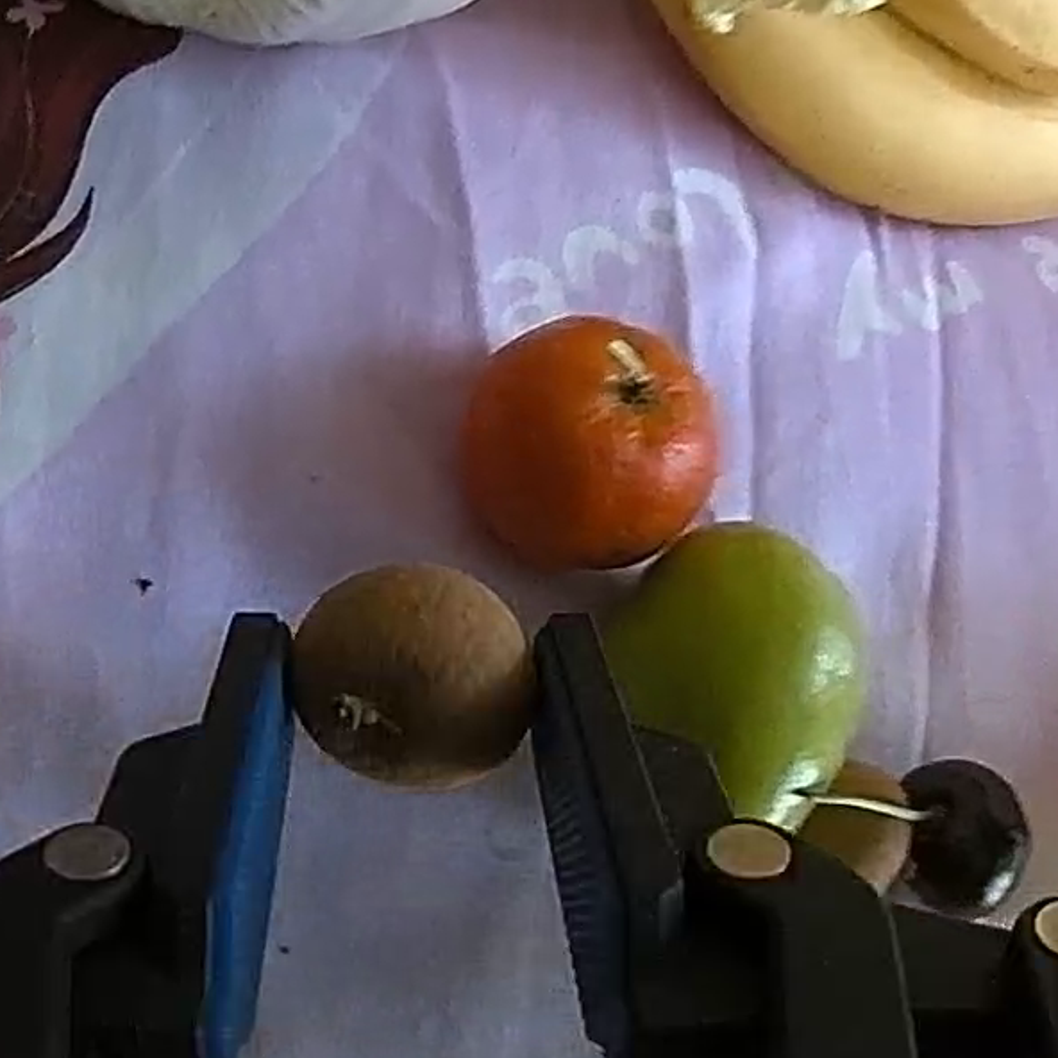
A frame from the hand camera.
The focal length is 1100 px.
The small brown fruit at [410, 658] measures 2.5 cm across.
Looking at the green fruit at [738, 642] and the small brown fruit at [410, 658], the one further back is the green fruit.
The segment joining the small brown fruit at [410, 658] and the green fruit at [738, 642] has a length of 5.0 cm.
